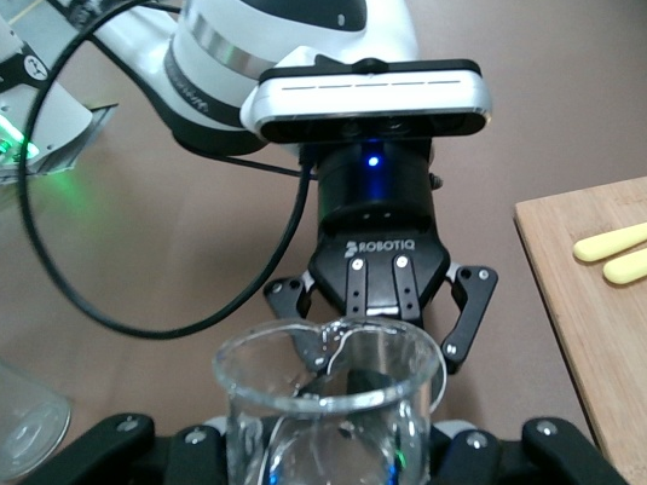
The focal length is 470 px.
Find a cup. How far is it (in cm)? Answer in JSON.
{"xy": [331, 402], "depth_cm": 10.4}
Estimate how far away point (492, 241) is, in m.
0.432
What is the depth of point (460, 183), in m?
0.497
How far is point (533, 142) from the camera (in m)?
0.515
